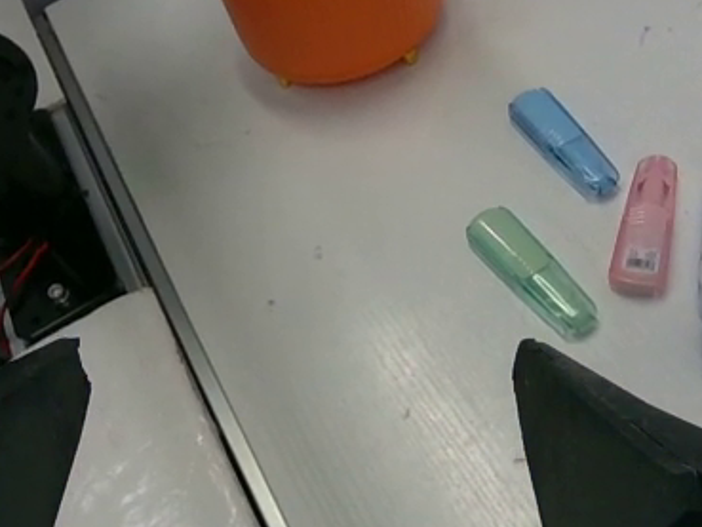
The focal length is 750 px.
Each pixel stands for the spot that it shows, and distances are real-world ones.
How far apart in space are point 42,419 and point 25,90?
341 millimetres

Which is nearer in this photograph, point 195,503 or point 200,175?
point 195,503

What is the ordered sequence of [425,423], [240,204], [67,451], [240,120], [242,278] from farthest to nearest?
[240,120] > [240,204] > [242,278] > [425,423] > [67,451]

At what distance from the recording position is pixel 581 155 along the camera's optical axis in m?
0.416

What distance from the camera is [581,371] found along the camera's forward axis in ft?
0.405

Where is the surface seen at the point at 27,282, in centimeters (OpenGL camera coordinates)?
(-20.3, -1.2, -46.2)

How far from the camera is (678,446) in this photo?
0.092 m

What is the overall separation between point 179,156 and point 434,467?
276 millimetres

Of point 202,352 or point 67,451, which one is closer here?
point 67,451

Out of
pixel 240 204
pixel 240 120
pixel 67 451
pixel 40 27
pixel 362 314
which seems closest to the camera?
pixel 67 451

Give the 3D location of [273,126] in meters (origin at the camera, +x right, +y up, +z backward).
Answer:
(-0.053, 0.092, -0.501)

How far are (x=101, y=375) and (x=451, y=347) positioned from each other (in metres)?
0.195

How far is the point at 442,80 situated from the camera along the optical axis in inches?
19.22

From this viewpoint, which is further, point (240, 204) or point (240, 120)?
point (240, 120)

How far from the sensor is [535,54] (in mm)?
483

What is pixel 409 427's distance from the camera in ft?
1.194

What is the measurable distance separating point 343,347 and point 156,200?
17.6cm

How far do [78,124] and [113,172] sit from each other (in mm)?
67

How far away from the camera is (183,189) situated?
48.8cm

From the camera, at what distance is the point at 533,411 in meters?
0.137

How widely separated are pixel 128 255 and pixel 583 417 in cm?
39.3

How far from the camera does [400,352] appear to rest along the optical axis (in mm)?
387

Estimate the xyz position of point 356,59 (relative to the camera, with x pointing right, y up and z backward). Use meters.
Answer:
(0.003, 0.128, -0.472)
